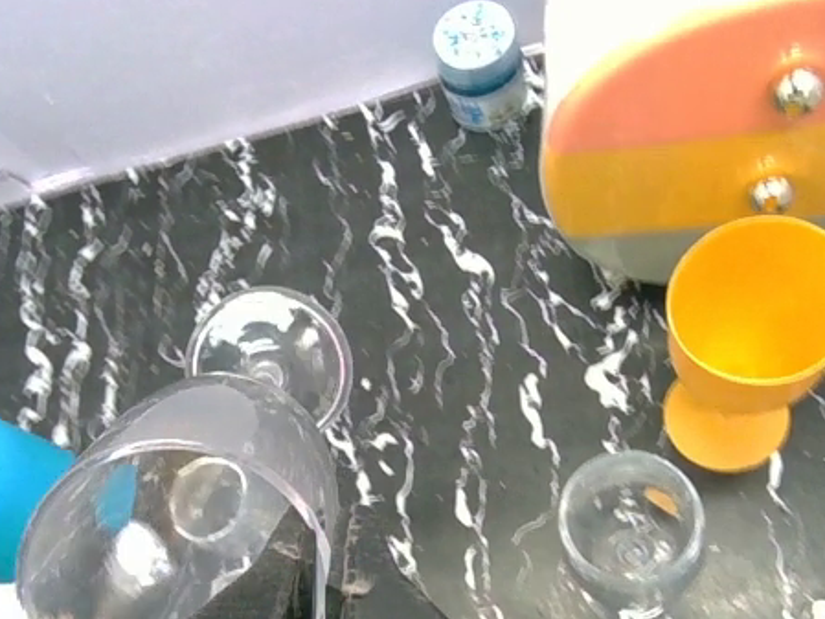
Let me know whether the yellow cup located at [767, 281] exceeds 40 millimeters in width. (Y/N)

Y

Can you tell how far the yellow cup located at [767, 281] is from the camera in mm? Number only.

386

